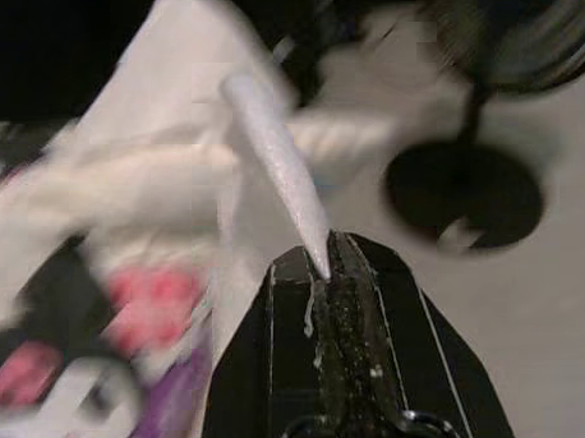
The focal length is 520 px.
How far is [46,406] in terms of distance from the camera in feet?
1.091

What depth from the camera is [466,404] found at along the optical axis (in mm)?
62

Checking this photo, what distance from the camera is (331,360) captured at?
2.65 inches

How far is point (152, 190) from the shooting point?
1.347 ft

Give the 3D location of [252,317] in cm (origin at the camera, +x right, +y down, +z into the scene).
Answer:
(-0.6, 1.4, 7.7)

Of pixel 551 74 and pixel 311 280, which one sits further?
pixel 551 74

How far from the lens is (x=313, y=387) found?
2.53 inches

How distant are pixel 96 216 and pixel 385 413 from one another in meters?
0.380

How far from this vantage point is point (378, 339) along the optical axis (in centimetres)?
6.9

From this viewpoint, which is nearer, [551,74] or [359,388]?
[359,388]

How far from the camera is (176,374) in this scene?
0.380 m

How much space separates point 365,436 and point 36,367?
0.344 metres

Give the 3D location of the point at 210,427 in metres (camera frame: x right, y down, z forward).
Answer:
(-0.010, 0.025, 0.063)

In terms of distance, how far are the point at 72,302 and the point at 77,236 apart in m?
0.053

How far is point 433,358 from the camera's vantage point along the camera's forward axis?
0.067m

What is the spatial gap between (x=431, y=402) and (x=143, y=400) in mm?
333

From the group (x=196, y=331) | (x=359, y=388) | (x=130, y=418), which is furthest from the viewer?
(x=196, y=331)

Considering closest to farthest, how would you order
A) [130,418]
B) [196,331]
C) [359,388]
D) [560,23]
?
[359,388] < [130,418] < [196,331] < [560,23]

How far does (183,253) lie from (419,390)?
1.227 ft

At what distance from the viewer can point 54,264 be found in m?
0.383

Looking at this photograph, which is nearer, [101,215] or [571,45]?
[101,215]

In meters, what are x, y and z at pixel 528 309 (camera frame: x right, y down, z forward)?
(0.402, 0.155, 0.897)
